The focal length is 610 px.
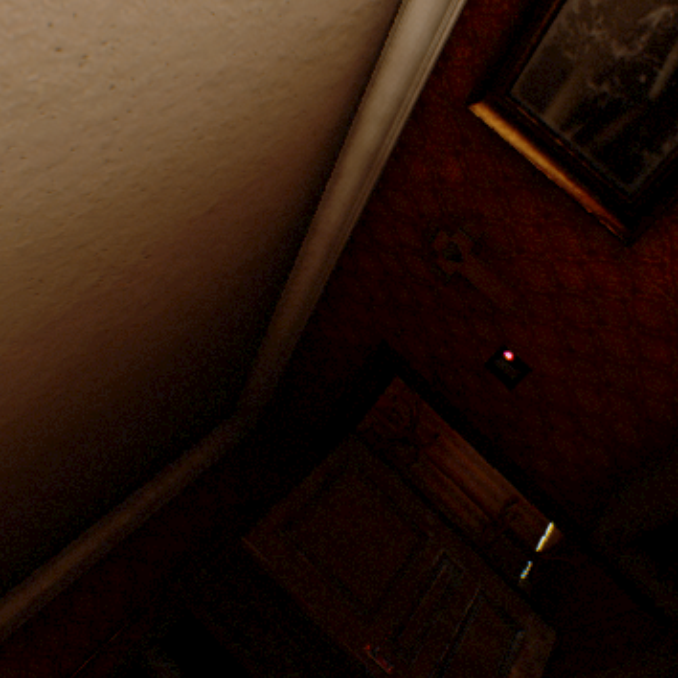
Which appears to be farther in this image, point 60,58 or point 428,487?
point 428,487

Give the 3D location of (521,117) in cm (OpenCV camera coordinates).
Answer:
(80, -97, 250)

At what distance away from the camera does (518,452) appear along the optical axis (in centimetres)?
379

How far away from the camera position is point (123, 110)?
6.31 ft

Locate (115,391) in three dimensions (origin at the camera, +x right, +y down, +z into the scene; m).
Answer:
(-1.15, 0.26, 3.56)

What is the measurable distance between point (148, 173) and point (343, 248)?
1.70 meters

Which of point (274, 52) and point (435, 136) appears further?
point (435, 136)

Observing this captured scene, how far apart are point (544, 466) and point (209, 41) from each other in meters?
2.97

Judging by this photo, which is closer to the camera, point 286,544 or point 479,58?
point 479,58

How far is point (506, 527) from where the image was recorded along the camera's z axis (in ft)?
18.7

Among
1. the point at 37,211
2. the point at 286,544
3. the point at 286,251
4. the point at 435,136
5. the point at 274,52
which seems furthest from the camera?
the point at 286,544

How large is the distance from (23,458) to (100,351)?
734 mm

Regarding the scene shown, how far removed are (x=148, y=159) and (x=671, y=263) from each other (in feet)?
6.94

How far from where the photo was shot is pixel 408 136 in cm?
303

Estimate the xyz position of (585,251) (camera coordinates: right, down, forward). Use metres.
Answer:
(1.16, -0.41, 2.70)

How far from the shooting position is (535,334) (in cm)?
317

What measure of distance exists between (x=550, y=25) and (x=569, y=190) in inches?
27.0

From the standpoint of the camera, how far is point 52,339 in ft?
8.79

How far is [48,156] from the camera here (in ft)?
6.13

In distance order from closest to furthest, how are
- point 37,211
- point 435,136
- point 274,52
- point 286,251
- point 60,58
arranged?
point 60,58, point 37,211, point 274,52, point 435,136, point 286,251

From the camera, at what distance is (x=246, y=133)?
249 cm

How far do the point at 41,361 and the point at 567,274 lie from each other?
2.32m

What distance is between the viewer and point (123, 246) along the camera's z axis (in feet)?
8.22
